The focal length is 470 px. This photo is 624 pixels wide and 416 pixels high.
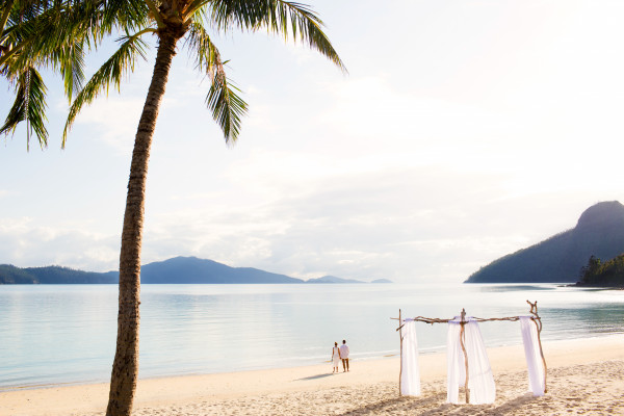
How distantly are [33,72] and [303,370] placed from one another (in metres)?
15.8

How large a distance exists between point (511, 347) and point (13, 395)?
2463 cm

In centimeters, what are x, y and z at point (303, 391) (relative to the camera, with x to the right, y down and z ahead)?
(-28, 587, 1513)

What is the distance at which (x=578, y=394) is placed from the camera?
11742mm

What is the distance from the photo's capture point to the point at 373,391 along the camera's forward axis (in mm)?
14008

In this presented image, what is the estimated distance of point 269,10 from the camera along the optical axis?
27.4 ft

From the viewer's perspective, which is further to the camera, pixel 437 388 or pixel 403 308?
pixel 403 308

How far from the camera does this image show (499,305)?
230ft

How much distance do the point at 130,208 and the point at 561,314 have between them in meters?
54.1

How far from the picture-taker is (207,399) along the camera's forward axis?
47.4 ft

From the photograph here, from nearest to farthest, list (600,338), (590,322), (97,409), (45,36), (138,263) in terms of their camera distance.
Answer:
1. (138,263)
2. (45,36)
3. (97,409)
4. (600,338)
5. (590,322)

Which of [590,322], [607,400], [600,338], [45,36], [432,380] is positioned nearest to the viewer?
[45,36]

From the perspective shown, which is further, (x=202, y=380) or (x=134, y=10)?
(x=202, y=380)

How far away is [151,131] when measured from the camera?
7.42 meters

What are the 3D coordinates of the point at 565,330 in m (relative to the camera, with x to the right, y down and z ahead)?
(19.69, 9.50, 36.81)

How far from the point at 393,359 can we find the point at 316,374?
6.26 m

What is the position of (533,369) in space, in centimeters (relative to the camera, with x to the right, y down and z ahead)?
(553, 405, 1185)

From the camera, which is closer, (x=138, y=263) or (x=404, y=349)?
(x=138, y=263)

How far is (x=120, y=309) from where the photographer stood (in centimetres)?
688

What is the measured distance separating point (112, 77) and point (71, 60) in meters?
1.57

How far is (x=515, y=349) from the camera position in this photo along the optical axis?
86.3 feet

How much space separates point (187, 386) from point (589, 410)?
13.3 m

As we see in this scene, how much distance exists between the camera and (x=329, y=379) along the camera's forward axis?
18094 millimetres
